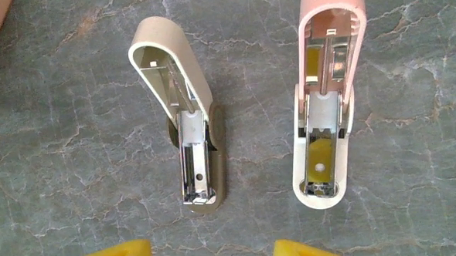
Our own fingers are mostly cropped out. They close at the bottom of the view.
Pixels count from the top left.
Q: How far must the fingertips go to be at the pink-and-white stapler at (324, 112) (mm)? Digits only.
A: 91
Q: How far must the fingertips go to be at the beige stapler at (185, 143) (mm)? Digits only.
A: 84
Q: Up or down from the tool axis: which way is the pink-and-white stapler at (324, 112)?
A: up
